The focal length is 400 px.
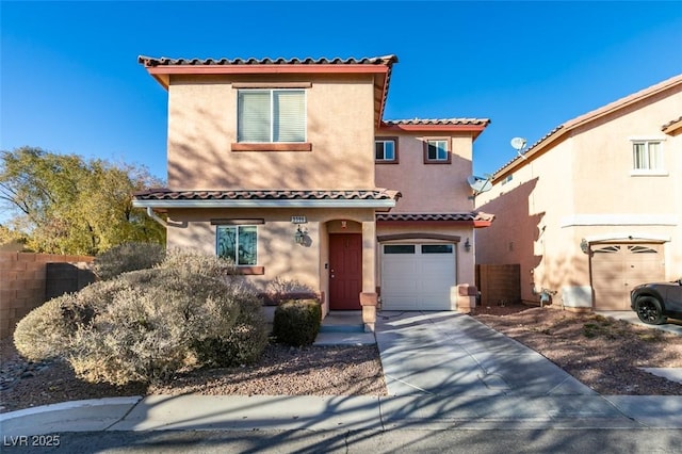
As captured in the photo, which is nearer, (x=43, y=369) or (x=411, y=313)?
(x=43, y=369)

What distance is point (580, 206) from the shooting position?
1388 centimetres

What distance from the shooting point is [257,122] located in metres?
11.0

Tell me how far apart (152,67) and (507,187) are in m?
16.5

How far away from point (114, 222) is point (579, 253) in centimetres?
1937

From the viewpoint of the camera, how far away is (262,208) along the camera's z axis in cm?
1041

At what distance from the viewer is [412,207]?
587 inches

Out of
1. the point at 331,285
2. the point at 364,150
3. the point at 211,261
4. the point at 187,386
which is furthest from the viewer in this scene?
the point at 331,285

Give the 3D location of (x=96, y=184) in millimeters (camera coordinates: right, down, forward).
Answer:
(-12215, -2102, 19875)

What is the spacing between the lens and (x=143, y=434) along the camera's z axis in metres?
4.88

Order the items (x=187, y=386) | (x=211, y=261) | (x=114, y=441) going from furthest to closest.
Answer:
(x=211, y=261) > (x=187, y=386) > (x=114, y=441)

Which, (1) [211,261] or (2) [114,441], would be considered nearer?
(2) [114,441]

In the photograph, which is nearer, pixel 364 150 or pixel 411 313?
pixel 364 150

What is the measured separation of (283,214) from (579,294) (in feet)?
34.6

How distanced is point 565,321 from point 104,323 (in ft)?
40.0

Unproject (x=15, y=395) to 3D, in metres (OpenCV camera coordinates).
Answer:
(-4.97, 2.58, 6.07)

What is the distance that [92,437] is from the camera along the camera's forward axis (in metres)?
4.82

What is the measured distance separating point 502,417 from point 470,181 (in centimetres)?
1044

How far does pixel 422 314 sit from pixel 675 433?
8.47 metres

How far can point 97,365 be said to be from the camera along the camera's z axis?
5879 millimetres

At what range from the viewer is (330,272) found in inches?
512

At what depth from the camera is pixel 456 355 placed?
26.8 feet

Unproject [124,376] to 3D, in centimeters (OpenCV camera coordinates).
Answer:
(-325, 224, 596)
